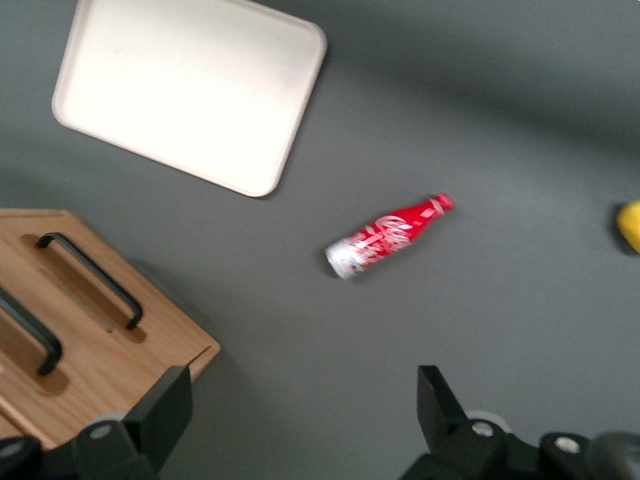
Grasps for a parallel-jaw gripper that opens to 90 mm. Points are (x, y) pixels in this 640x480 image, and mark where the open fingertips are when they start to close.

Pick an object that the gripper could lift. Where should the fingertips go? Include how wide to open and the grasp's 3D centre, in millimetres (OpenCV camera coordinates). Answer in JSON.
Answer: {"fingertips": [[377, 211], [401, 253]], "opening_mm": 72, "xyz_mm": [97, -12, 575]}

